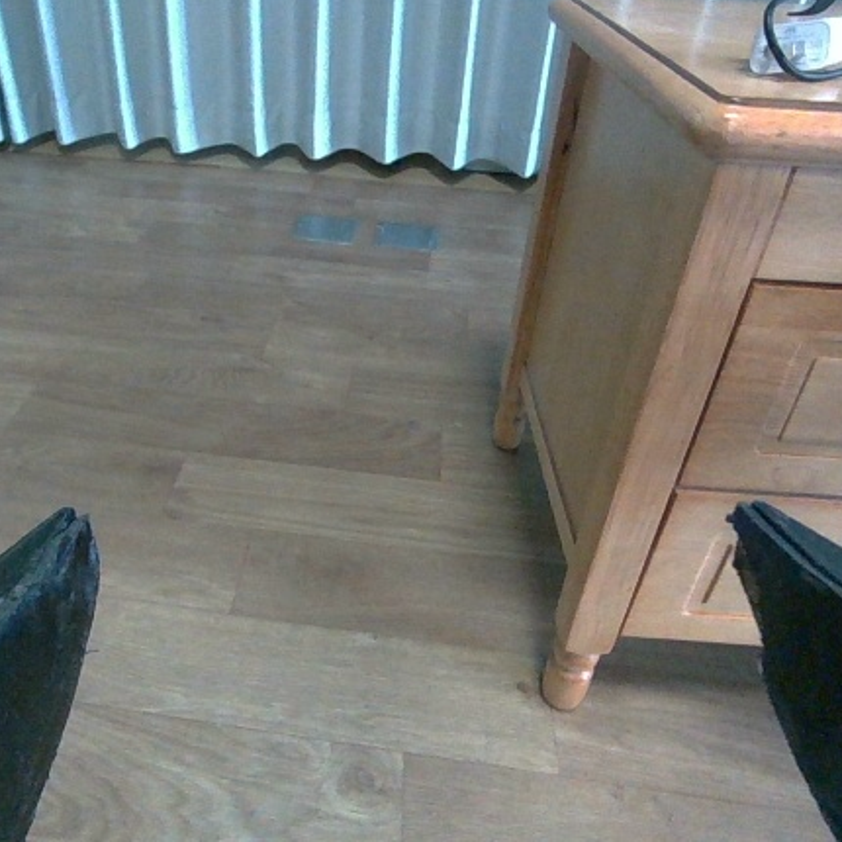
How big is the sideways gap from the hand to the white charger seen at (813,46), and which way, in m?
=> right by 0.245
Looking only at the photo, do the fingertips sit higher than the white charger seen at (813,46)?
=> no
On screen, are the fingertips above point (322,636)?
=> yes
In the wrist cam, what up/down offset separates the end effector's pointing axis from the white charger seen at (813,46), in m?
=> up by 0.017
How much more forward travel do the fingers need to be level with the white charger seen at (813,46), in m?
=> 0.360
